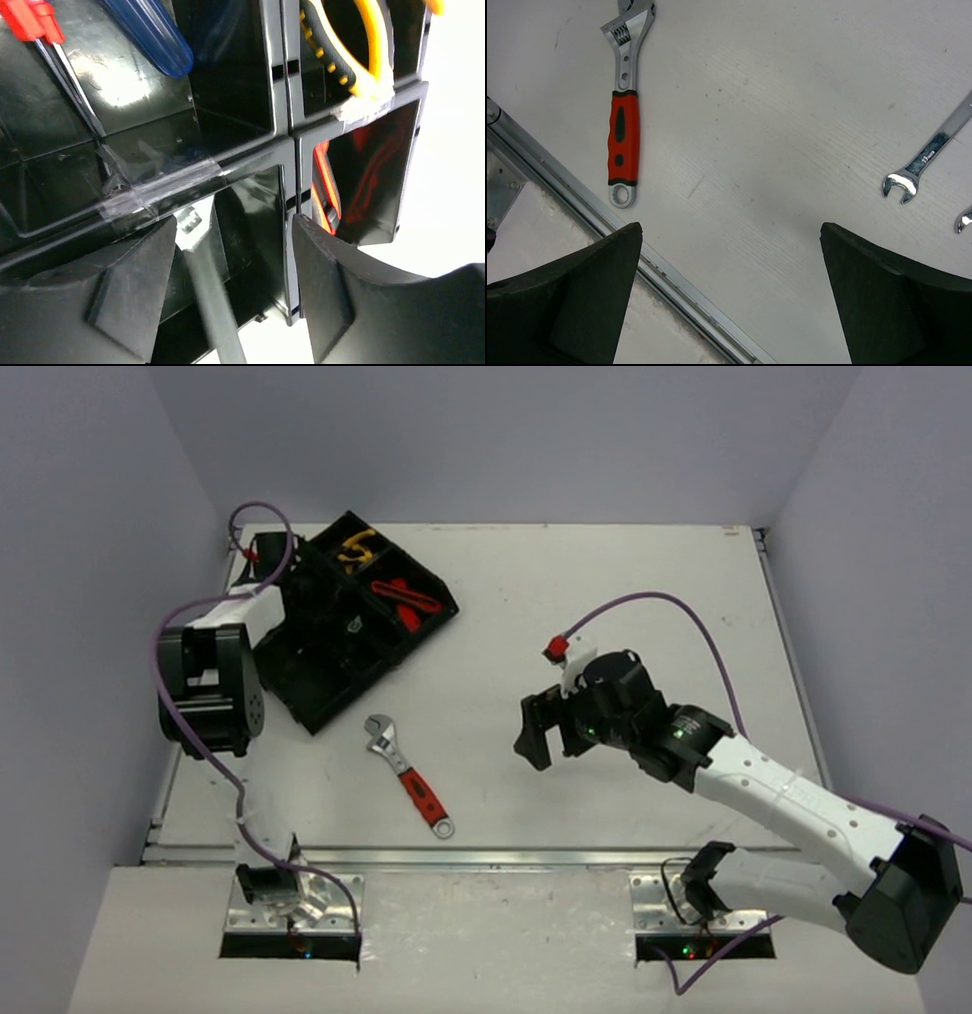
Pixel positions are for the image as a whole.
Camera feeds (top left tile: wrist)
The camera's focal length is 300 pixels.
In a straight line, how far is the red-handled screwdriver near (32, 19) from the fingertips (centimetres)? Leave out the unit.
11.6
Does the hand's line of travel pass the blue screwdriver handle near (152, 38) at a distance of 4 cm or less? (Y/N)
N
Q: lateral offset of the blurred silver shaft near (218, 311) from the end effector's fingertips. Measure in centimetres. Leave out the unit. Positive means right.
-1.3
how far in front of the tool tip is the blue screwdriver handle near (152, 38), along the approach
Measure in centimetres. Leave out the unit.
6.4
